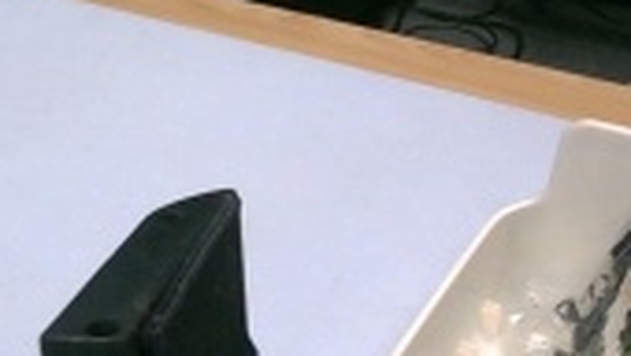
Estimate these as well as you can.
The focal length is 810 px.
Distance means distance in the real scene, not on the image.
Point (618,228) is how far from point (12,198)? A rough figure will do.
0.31 m
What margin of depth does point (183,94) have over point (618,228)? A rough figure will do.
0.21 m
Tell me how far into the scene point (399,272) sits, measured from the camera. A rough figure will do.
0.37 m
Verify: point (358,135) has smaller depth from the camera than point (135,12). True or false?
true
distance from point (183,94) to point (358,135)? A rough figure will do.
0.12 m
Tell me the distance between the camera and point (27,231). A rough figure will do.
0.43 m
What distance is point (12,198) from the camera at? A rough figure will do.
0.45 m
